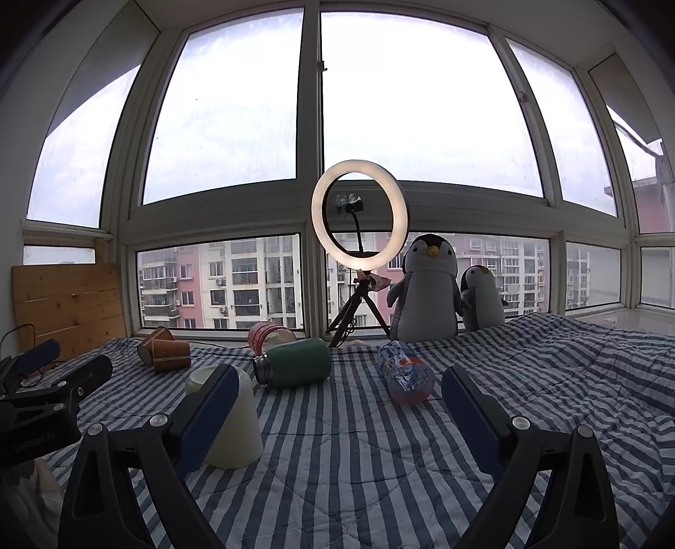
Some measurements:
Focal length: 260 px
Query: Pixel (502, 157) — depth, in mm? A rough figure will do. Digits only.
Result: 724
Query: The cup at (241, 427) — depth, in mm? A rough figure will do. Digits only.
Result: 217
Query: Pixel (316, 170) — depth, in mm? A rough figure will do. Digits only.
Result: 681
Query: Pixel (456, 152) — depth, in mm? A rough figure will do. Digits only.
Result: 723
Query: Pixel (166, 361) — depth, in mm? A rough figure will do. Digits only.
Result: 434
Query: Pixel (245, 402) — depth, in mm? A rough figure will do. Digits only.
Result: 226
